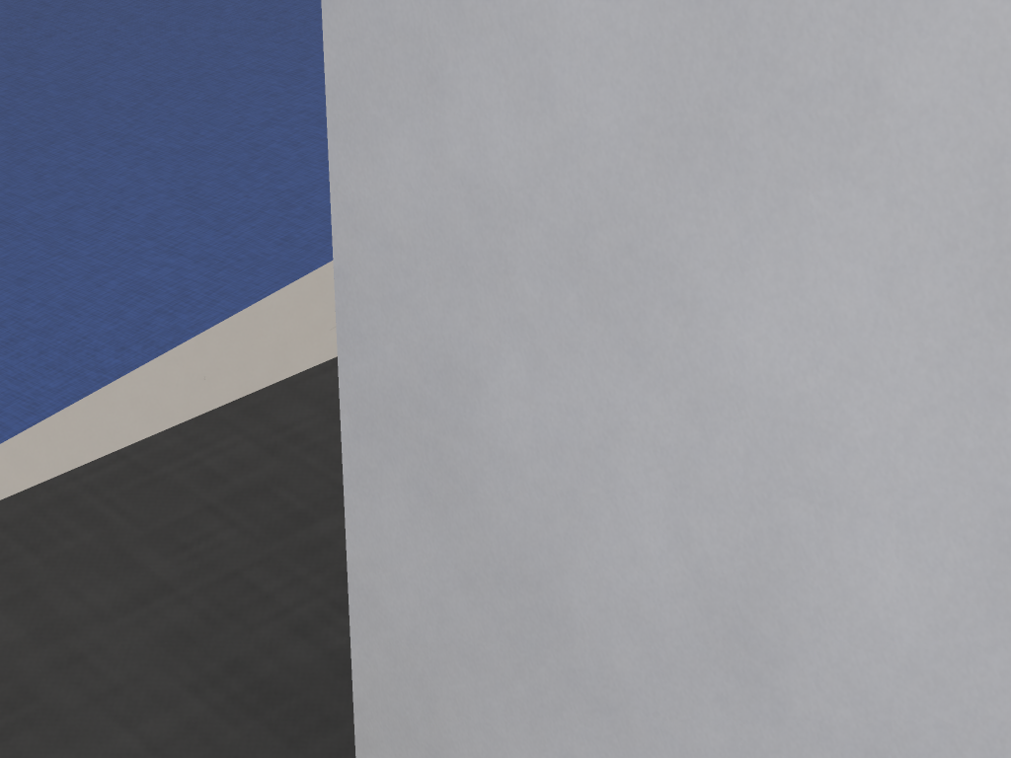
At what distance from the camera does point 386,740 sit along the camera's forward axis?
31.7 cm

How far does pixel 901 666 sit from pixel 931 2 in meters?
0.070

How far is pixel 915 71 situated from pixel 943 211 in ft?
0.043

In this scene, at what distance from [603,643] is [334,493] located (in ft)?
0.769

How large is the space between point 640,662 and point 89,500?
259 mm

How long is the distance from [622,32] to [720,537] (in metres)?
0.058

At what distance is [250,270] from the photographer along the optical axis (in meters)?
2.545

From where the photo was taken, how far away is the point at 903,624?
0.201m

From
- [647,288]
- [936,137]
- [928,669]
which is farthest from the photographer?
[647,288]

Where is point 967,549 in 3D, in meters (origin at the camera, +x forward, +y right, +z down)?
(0.190, 0.045, 0.017)

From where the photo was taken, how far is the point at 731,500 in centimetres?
22.0

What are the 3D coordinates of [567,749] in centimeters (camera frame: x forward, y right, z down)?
(26.8, 0.8, 5.1)

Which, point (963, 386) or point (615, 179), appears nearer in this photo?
point (963, 386)

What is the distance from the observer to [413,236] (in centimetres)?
26.2

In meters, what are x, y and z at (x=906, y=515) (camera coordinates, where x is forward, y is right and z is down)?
(0.196, 0.040, 0.014)

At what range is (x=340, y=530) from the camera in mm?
466

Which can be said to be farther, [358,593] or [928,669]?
[358,593]

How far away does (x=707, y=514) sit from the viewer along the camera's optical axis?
0.224 metres

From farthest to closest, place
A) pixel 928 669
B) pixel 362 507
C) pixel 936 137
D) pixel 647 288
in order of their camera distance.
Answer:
pixel 362 507, pixel 647 288, pixel 928 669, pixel 936 137

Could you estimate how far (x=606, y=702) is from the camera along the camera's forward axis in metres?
0.256

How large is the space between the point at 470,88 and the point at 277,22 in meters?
3.198

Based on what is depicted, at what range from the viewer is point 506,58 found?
0.757 ft

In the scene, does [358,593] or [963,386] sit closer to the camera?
[963,386]
